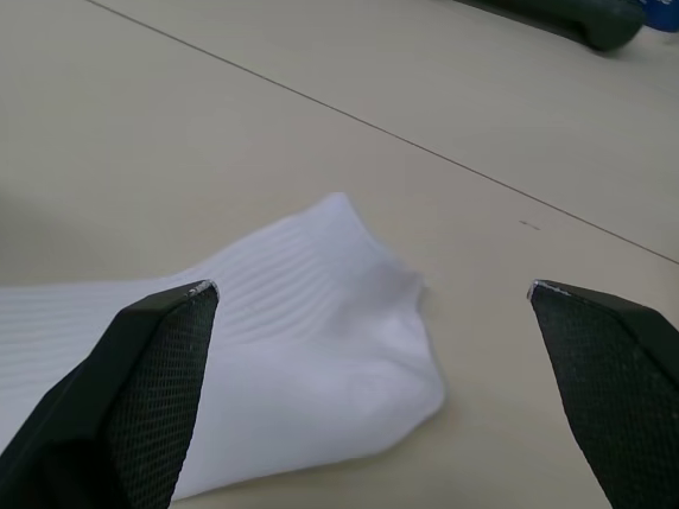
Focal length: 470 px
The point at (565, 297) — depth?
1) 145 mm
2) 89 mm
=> 2)
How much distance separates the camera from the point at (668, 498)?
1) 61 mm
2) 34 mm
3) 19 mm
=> 1)
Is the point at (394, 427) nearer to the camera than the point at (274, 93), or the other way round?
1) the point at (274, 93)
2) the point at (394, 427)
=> 2)
